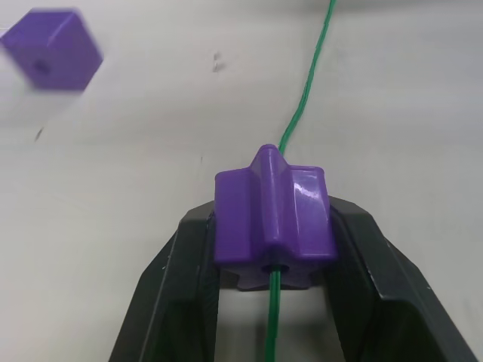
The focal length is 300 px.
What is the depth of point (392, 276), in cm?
6.1
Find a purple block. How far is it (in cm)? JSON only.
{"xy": [272, 211], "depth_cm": 7.0}
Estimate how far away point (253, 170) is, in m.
0.082
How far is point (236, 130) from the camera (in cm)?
12.8
